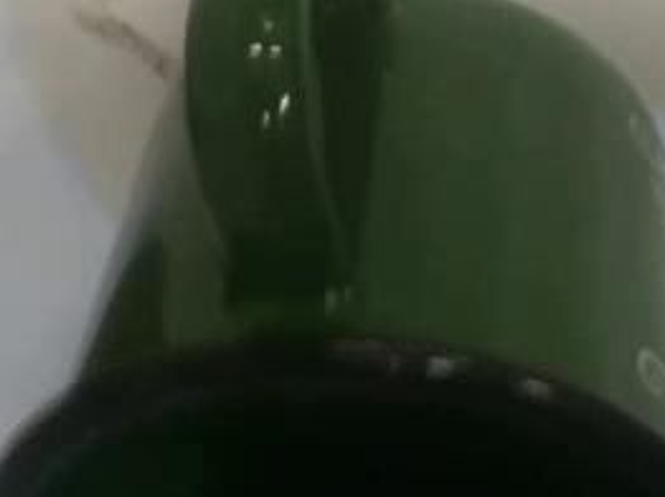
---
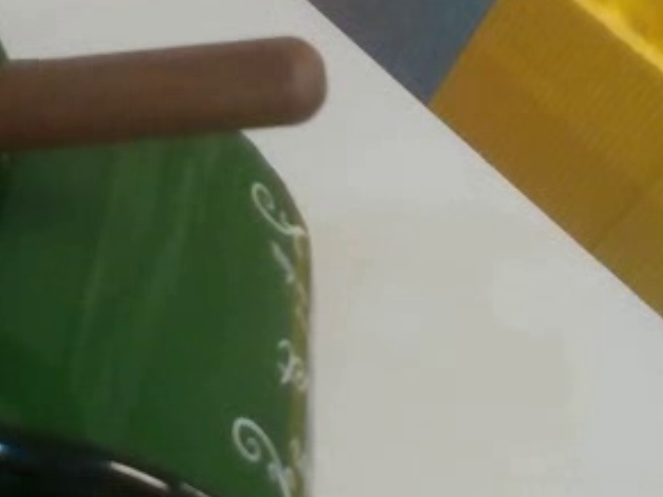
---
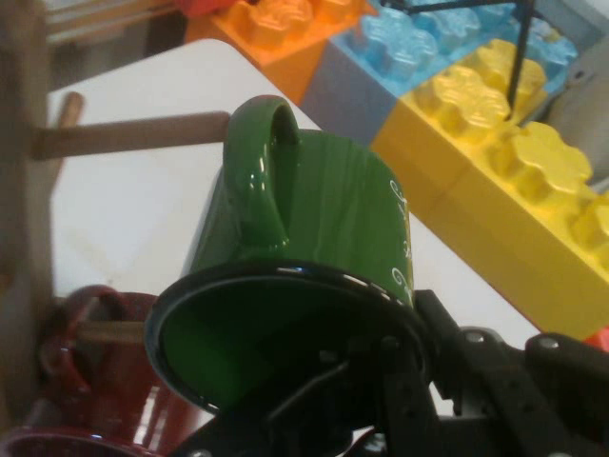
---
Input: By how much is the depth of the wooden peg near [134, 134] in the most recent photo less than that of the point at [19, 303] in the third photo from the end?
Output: 0.105 m.
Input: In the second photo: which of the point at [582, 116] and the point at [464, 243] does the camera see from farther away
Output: The point at [582, 116].
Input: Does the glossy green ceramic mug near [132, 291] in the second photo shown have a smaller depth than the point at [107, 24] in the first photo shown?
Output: Yes.
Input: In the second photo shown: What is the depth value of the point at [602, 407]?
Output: 0.539 m.
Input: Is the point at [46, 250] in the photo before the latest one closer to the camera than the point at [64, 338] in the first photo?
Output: Yes.
